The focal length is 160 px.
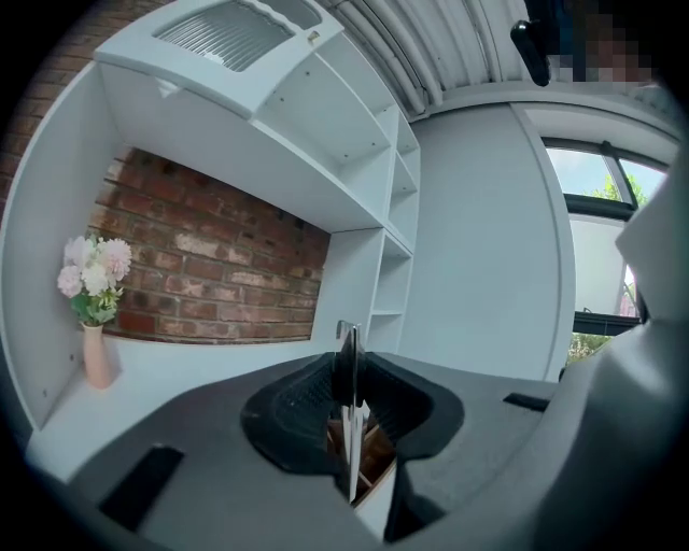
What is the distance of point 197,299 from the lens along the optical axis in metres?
0.366

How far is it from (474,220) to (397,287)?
63.3cm

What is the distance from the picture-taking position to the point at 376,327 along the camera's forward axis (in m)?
0.707

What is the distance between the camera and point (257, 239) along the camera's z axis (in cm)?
49.1

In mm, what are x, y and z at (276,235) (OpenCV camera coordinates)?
(-246, -138, 538)

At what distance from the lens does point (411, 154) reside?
2.520 ft

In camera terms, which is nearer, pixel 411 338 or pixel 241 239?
pixel 241 239

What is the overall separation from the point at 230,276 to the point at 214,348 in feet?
0.701

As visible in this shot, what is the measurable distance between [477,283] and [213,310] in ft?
3.680

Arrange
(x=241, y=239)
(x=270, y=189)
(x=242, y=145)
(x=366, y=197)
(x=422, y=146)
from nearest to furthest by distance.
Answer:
(x=242, y=145), (x=270, y=189), (x=241, y=239), (x=366, y=197), (x=422, y=146)

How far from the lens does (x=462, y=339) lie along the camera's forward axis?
2.305 feet

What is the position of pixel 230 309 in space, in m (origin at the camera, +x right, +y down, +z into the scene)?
(-0.360, 0.110, 0.441)

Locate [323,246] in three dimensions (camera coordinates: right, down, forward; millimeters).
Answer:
(-100, -120, 705)

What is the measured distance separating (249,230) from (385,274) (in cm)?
57.7

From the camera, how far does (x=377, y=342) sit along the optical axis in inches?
27.17

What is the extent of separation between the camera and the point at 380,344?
68.0cm

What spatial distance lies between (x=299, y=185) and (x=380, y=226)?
260mm

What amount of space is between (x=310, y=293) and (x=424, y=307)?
62.6cm

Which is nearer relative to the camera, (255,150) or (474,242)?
(255,150)

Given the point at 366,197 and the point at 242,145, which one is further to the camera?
the point at 366,197

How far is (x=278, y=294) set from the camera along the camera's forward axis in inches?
22.21

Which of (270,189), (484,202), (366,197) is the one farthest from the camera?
(484,202)

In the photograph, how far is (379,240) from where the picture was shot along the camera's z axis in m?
0.476
